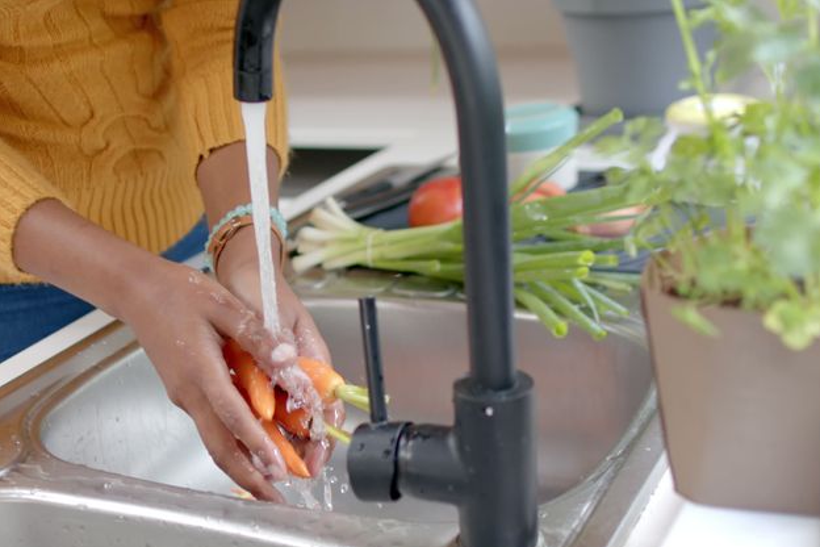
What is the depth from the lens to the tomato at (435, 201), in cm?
138.3
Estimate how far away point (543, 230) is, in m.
1.255
